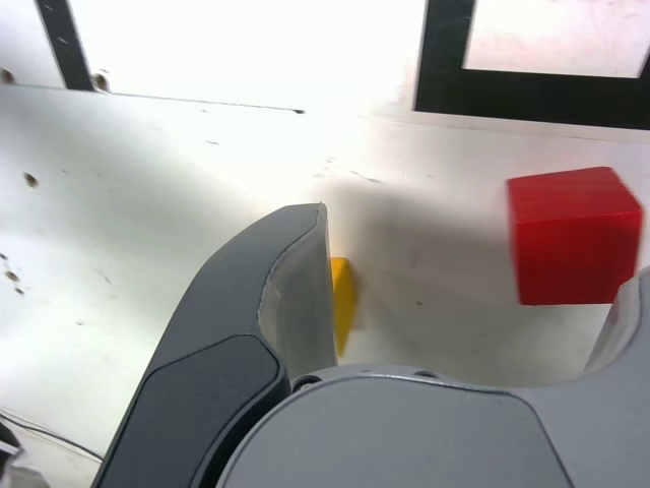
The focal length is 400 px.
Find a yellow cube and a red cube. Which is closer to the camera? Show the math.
Yellow cube: at (343, 299), depth ≈ 22.3 cm
Red cube: at (574, 236), depth ≈ 14.2 cm
Comparison: 14.2 < 22.3
Answer: red cube
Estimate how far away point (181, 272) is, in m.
0.270
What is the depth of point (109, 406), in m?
0.408
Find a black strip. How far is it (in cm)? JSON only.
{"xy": [65, 46], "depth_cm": 20.3}
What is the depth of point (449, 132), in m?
0.174
